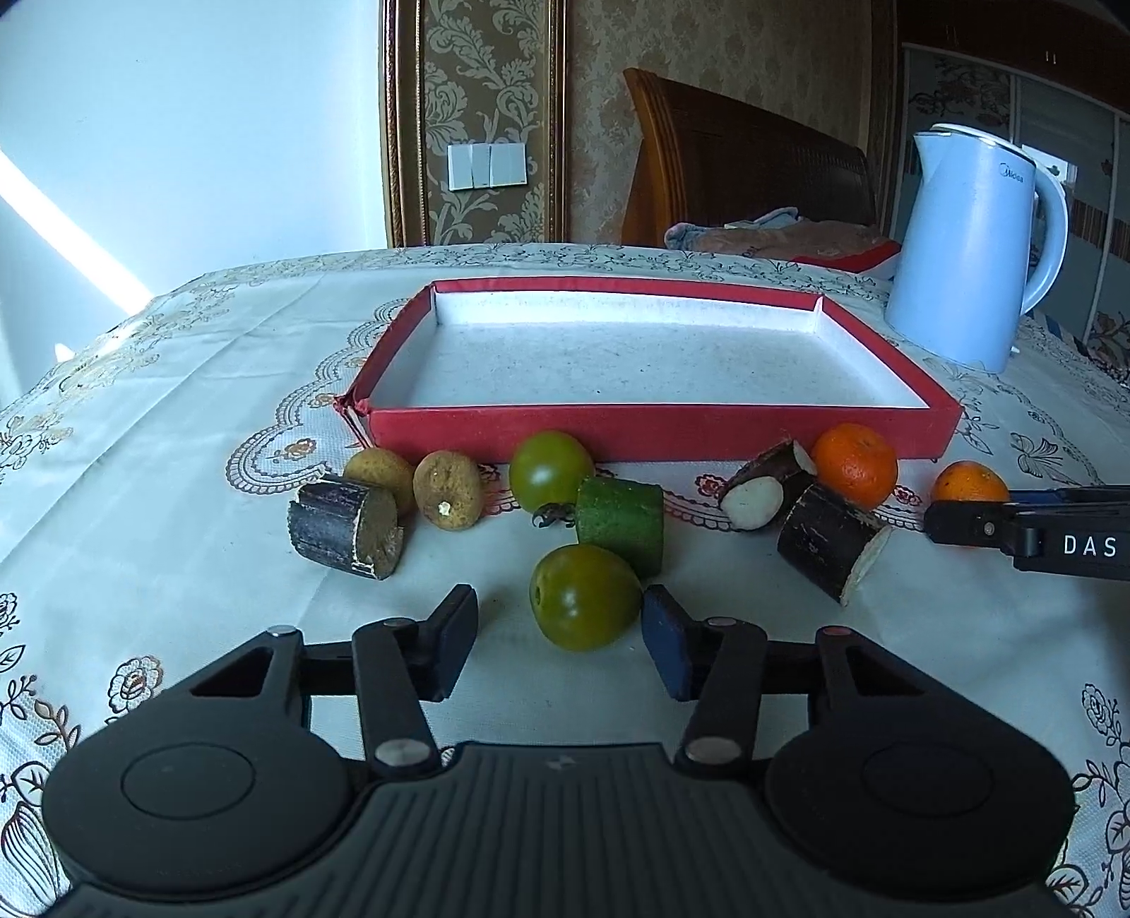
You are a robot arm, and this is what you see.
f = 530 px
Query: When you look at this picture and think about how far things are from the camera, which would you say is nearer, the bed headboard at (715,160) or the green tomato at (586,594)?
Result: the green tomato
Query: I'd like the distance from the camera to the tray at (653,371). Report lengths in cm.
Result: 32.2 centimeters
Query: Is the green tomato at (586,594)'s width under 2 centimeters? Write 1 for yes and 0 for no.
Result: 0
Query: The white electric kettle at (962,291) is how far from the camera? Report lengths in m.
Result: 0.366 meters
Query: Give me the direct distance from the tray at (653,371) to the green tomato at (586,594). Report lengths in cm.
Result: 20.4 centimeters
